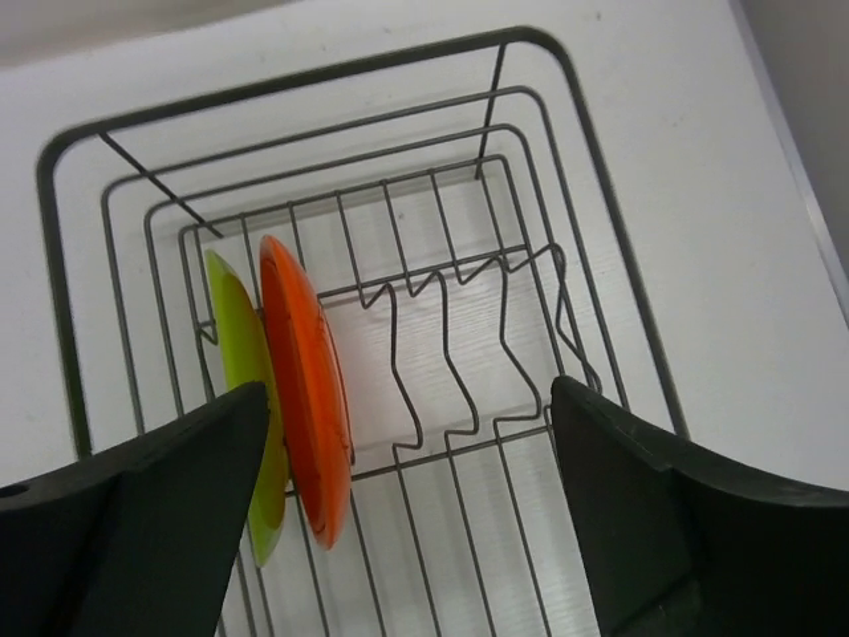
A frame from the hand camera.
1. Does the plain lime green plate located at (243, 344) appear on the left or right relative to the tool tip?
left
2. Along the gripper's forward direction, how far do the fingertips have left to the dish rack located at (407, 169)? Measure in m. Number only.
0.223
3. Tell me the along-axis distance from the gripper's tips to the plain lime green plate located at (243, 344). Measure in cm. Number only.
4.1
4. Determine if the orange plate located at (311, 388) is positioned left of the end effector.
Yes.
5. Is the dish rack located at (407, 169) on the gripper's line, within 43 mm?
No.
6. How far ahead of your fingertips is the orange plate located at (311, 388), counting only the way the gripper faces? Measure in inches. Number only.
0.9
